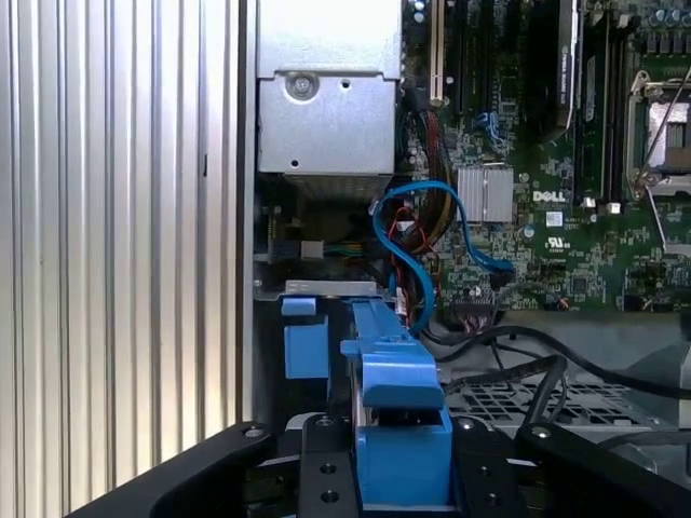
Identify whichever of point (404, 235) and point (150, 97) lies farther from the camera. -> point (150, 97)
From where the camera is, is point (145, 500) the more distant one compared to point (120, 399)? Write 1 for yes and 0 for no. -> 0
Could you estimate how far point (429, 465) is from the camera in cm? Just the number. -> 10.1
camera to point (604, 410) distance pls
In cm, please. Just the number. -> 29.6
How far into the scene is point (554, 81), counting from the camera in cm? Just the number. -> 27.4
